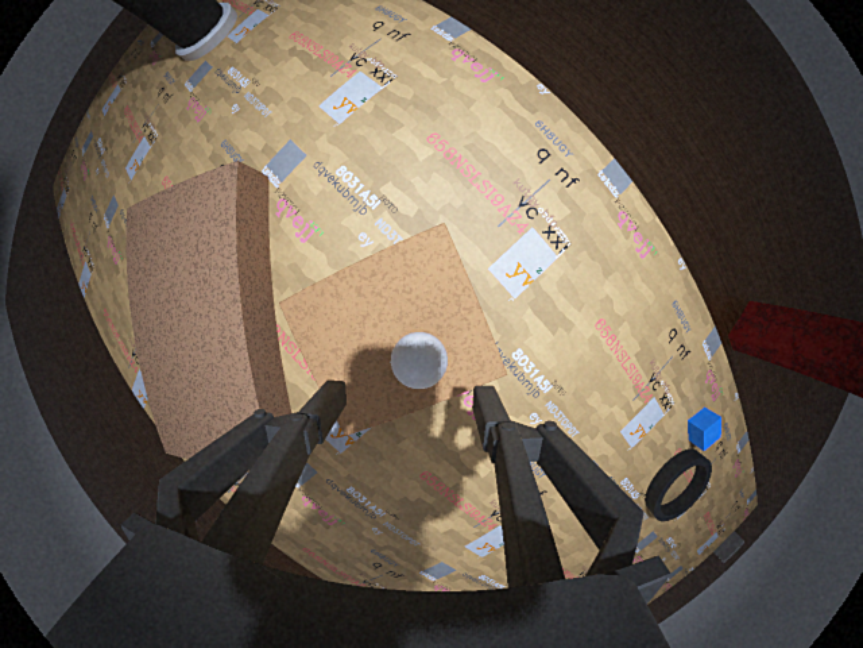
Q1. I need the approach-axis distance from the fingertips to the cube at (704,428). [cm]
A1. 7.5

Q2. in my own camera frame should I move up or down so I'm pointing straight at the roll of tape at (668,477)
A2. down

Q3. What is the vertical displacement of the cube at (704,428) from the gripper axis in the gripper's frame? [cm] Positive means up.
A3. -9.3

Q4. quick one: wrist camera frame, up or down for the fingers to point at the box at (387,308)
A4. up

